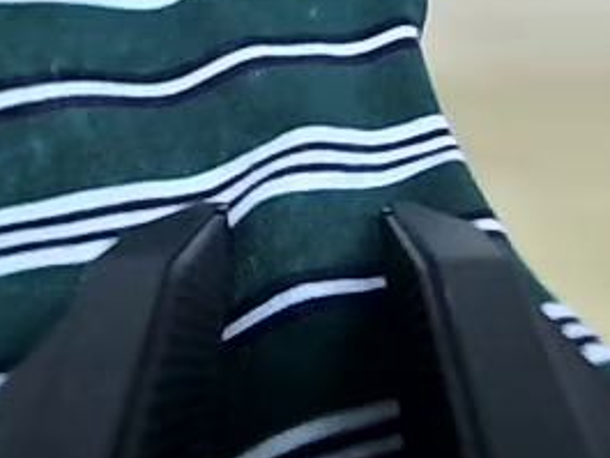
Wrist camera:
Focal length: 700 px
Q: Please tell me the depth of the spot at (171, 318) as seen from the camera.
A: about 2.9in
Q: 7.6in: is the spot at (378, 132) farther than that from the camera? Answer yes or no.
A: no
Q: What's the depth of the spot at (385, 205) in this frame?
A: about 4.3in
